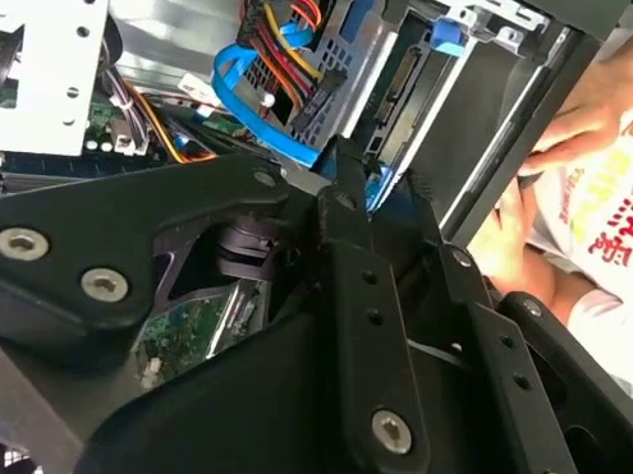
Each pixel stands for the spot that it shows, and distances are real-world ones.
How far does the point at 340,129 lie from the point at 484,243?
1.265 feet

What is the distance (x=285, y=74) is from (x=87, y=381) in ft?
0.459

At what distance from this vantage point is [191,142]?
1.049 feet

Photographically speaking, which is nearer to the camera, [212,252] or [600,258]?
[212,252]

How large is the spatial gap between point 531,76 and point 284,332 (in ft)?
0.710

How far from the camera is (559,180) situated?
2.412 ft

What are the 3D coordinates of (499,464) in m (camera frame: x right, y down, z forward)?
(0.026, 0.032, 0.071)

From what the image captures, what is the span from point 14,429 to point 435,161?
27.3 centimetres

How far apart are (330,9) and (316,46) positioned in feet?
0.065

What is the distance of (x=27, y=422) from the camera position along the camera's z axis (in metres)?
0.064

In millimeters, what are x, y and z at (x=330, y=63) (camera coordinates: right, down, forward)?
(7, -88, 252)

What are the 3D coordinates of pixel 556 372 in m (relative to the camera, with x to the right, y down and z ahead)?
(0.050, 0.028, 0.105)

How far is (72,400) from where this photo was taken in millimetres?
64

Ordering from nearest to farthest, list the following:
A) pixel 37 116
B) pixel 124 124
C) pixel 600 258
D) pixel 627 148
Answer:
pixel 37 116
pixel 124 124
pixel 627 148
pixel 600 258

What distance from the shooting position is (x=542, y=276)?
0.756m

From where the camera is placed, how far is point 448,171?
0.955ft

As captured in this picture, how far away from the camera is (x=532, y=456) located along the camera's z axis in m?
0.069

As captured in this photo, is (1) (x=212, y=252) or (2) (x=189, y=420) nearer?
(2) (x=189, y=420)

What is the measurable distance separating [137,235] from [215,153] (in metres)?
0.231

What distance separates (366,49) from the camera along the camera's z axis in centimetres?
22.9

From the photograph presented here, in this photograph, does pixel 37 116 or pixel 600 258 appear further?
pixel 600 258

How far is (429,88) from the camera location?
0.774ft

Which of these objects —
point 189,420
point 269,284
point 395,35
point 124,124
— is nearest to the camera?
point 189,420
